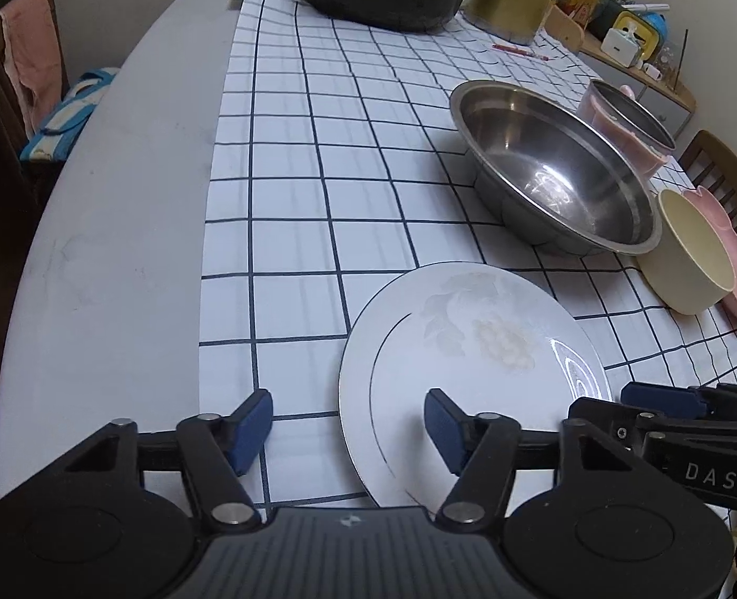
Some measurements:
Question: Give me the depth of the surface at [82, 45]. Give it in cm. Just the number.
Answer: 63.3

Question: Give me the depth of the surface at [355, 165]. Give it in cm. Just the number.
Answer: 26.1

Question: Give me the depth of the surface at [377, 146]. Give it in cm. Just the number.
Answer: 27.8

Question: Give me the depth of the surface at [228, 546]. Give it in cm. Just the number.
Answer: 4.9

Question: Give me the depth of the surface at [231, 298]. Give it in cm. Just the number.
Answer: 18.8

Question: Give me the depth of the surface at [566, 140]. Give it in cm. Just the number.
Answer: 30.4

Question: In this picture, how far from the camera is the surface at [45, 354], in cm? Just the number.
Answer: 14.7

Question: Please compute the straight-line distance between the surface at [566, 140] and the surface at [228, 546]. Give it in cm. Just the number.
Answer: 37.0

